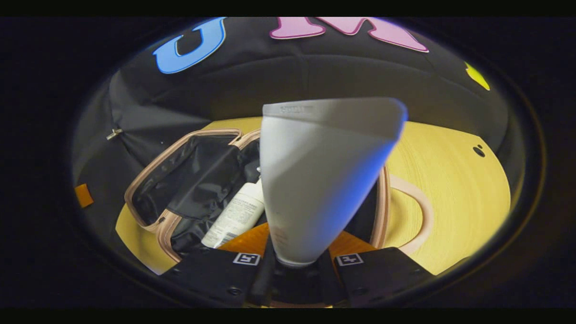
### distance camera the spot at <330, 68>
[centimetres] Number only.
27.9

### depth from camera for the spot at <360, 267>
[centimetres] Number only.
5.1

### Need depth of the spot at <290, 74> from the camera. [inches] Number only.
12.6

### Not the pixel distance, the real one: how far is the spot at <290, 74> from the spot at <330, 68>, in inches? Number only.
4.0

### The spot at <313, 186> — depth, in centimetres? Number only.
5.4

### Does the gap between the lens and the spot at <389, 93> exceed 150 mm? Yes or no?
yes

